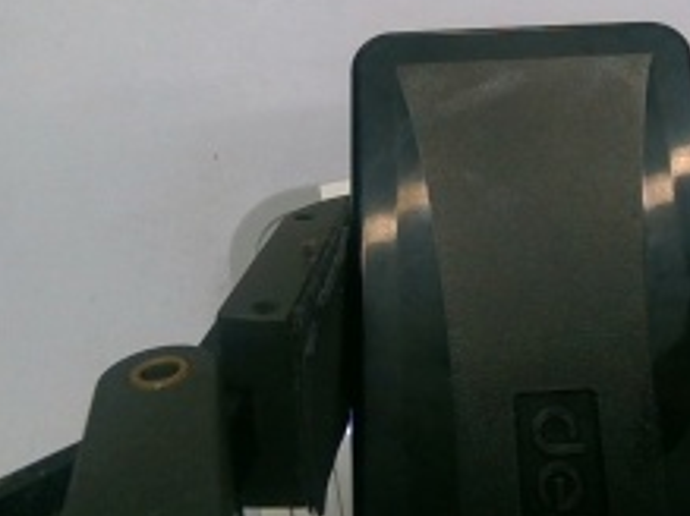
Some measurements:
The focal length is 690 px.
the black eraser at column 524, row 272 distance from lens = 0.082 m
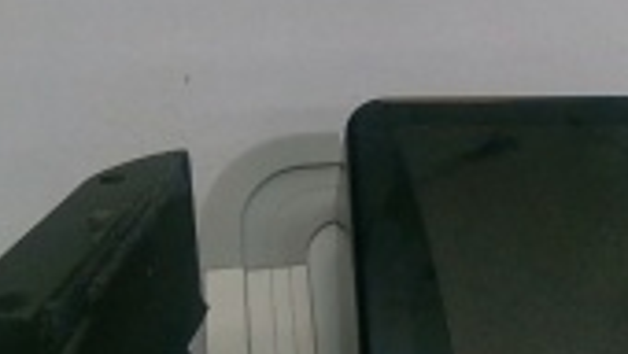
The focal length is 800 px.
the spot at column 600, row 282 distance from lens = 0.104 m
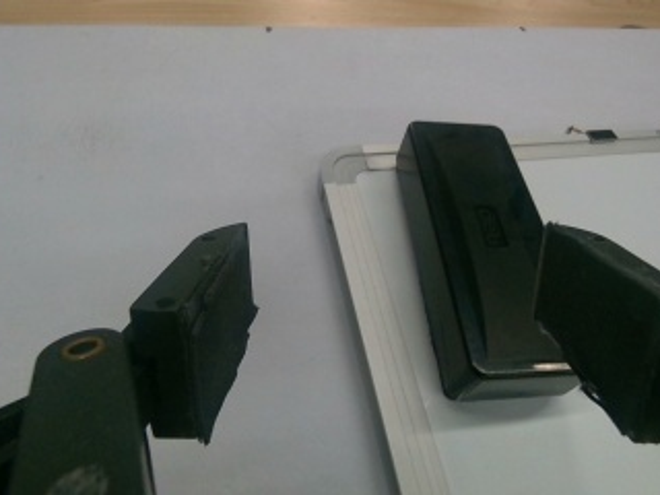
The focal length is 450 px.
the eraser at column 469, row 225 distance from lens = 0.179 m
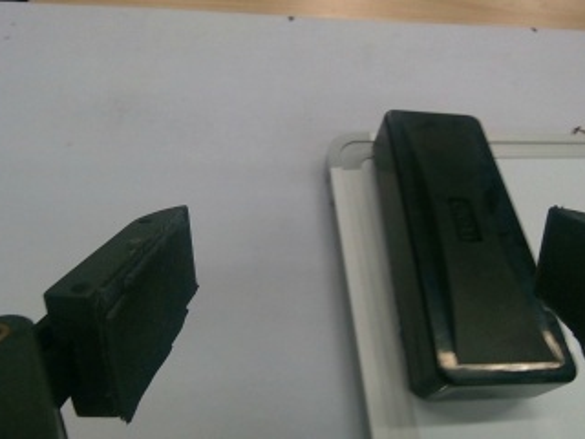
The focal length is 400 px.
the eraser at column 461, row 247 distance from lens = 0.147 m
